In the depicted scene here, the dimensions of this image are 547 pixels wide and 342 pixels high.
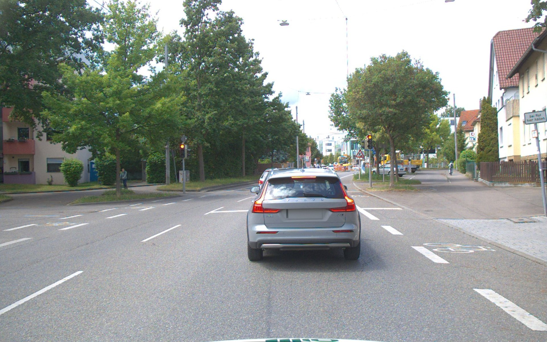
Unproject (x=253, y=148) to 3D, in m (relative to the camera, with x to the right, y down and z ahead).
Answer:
(-3.01, -2.24, 55.73)

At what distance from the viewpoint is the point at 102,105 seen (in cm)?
2327

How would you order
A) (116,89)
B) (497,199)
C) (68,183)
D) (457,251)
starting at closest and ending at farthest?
(457,251) < (497,199) < (116,89) < (68,183)

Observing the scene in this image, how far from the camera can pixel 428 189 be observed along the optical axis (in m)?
26.0

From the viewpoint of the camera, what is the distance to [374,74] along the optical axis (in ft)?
83.4

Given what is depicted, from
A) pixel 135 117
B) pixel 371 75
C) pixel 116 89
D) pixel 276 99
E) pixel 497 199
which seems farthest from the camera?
pixel 276 99

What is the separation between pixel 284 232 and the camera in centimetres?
684

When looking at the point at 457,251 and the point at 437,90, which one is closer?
the point at 457,251

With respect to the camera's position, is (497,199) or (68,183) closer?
(497,199)

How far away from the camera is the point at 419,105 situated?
2382 centimetres

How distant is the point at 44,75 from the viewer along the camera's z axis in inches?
1030

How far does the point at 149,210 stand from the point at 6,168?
2826 cm

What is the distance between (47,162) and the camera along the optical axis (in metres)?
41.4

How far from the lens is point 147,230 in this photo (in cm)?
1261

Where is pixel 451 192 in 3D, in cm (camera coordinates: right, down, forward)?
(872, 116, 2314)

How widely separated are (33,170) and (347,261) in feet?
136

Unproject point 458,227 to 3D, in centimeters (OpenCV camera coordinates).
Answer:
(451, 141, 1150)

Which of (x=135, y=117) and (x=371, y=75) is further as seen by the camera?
(x=135, y=117)

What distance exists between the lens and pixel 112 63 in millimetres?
24018

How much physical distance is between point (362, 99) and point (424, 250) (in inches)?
682

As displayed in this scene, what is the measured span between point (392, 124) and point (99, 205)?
16.2m

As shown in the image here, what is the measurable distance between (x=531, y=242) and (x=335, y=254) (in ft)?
14.5

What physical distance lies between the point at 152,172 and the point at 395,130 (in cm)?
2692
